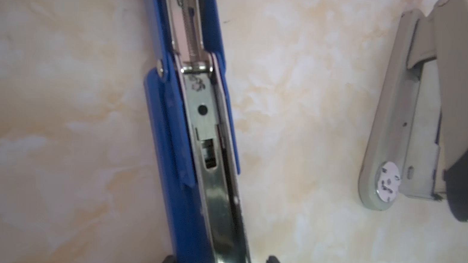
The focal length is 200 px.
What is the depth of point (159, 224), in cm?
9.6
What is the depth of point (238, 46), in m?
0.109
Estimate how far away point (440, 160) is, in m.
0.121
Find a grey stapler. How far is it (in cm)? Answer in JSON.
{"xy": [440, 152], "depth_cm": 12.3}
